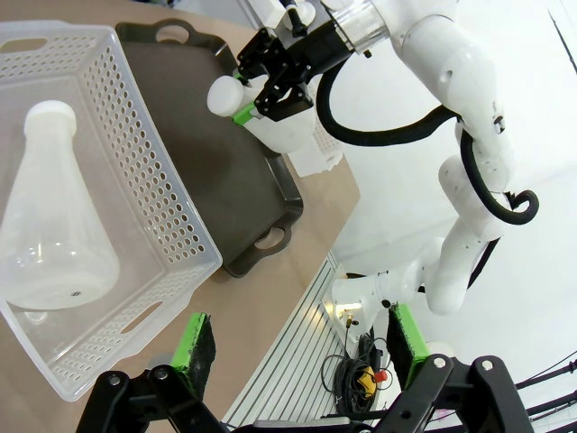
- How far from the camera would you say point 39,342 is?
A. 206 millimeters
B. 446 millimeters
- A
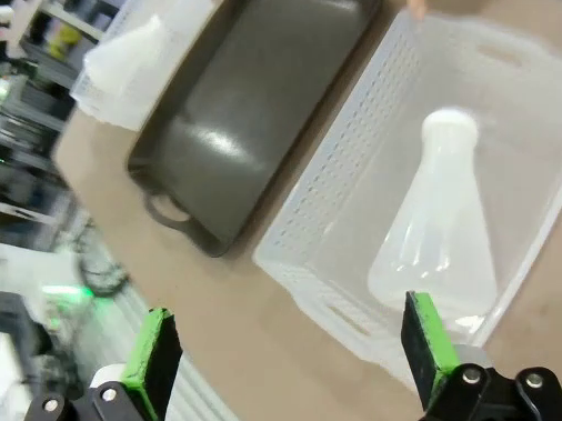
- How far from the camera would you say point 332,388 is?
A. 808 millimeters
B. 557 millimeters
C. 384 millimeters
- C
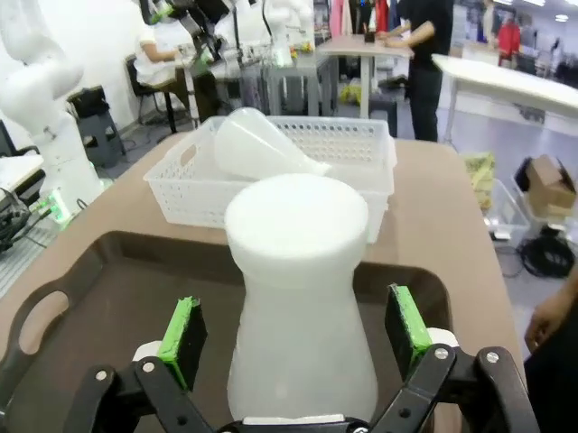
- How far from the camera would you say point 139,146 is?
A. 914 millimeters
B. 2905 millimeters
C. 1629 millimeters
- B
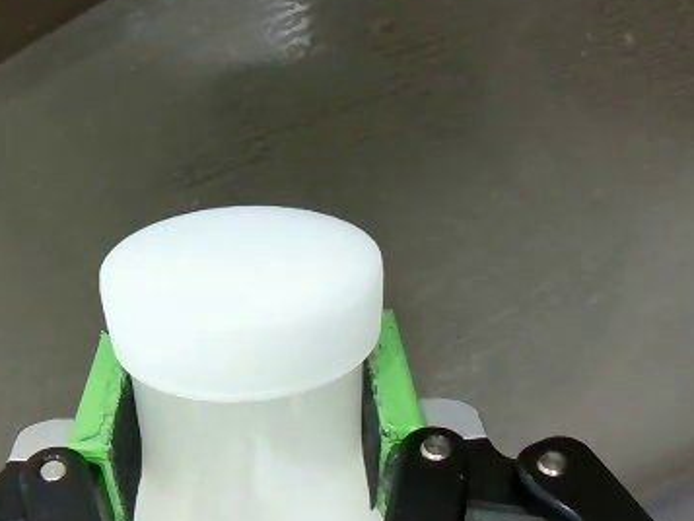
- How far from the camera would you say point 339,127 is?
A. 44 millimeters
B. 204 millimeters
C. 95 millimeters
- B
